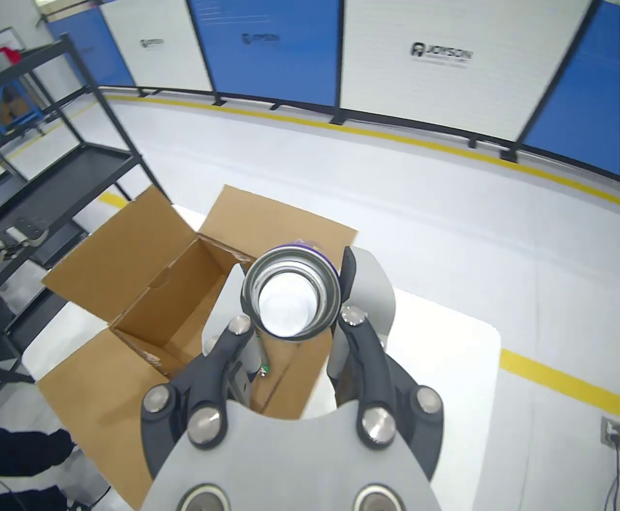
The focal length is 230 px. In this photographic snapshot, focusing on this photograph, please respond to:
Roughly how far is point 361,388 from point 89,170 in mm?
1024

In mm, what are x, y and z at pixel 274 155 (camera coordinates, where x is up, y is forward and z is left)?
(808, 1969, 252)

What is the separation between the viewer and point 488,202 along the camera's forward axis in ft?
4.853

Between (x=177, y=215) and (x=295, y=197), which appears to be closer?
(x=177, y=215)

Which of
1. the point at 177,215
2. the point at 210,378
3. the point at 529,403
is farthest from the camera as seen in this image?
the point at 529,403

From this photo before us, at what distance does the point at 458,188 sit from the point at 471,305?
2.854 feet

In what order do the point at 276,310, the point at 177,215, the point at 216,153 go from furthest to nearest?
1. the point at 216,153
2. the point at 177,215
3. the point at 276,310

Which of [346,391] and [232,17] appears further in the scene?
[232,17]

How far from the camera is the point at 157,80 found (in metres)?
2.758

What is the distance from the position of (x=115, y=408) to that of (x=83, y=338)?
0.377 m

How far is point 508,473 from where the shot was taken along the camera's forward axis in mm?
744

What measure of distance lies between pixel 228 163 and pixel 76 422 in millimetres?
1956

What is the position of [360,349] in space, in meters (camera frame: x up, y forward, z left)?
(-0.031, 0.075, -0.018)

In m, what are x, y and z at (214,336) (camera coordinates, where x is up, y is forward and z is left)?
(-0.032, 0.088, 0.034)

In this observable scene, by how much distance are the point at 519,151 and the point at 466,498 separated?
2.348 m

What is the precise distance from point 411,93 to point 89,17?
3.595 meters

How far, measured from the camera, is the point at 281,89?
7.513 feet

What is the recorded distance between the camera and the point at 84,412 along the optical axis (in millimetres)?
275

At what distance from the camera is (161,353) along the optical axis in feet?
1.418

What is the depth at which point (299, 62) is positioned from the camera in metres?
2.019

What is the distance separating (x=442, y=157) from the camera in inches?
69.97

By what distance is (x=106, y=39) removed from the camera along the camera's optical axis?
245.1 cm
